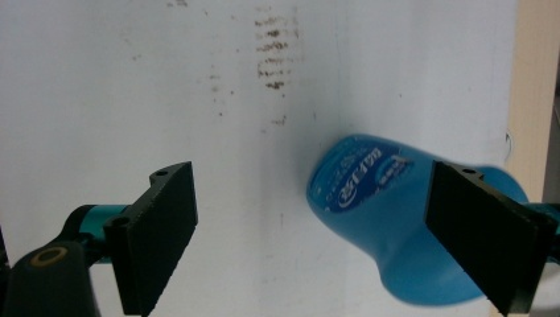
How far off is the bottle at (375, 198) from whoever took this picture?
A: 184 millimetres
B: 92 millimetres
=> A
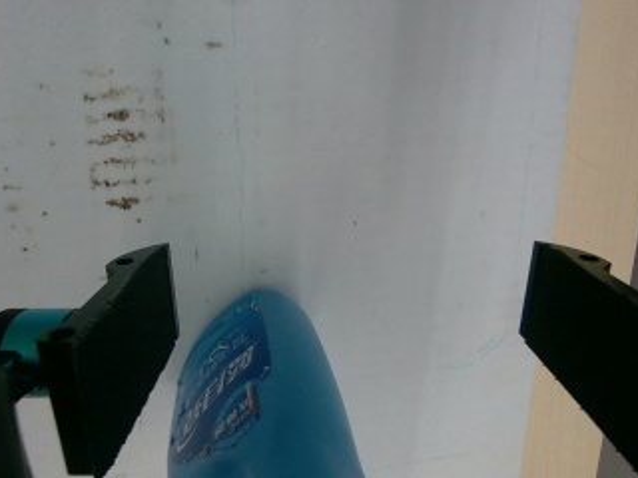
How far off is pixel (170, 196) from whoever took this picture?
A: 231 millimetres
B: 161 millimetres
C: 331 millimetres
=> A
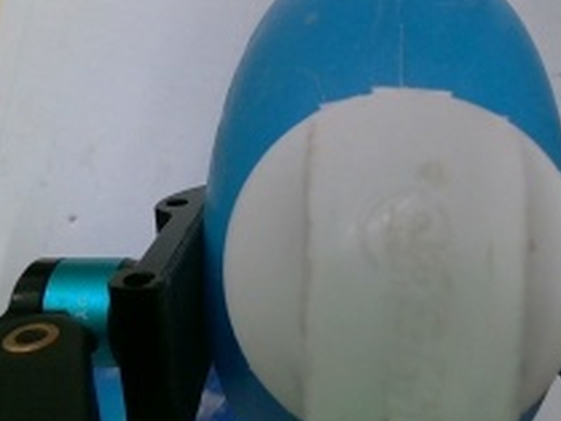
How far off is the white cap at (401, 298) from whoever took this picture?
A: 84 millimetres
B: 58 millimetres
=> B
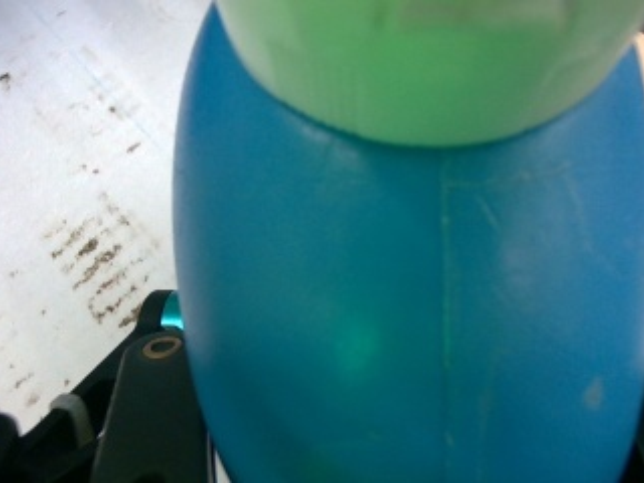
How far off is the blue bottle at (411, 333) from whoever took this picture?
A: 551 millimetres
B: 254 millimetres
C: 117 millimetres
D: 54 millimetres
=> D
